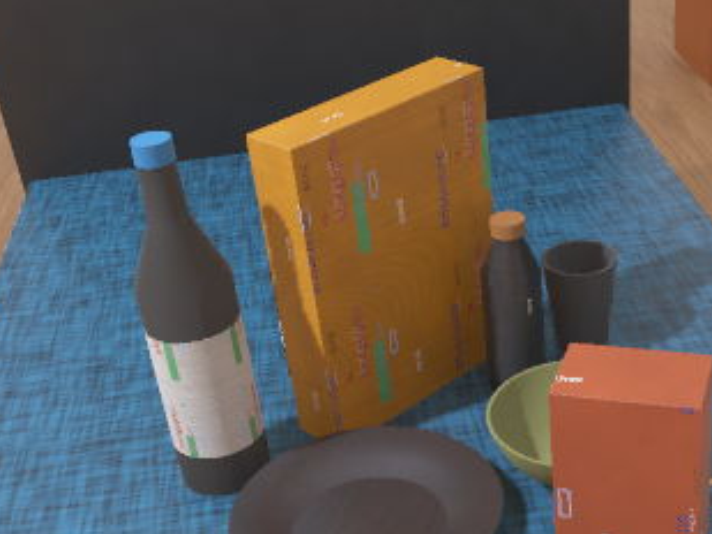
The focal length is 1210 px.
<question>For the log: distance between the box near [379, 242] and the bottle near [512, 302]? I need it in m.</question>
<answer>0.129 m.</answer>
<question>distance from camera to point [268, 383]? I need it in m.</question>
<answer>1.153 m.</answer>
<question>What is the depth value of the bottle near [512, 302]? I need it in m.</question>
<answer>1.032 m.</answer>
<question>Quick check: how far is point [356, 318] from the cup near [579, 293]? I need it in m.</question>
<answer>0.217 m.</answer>
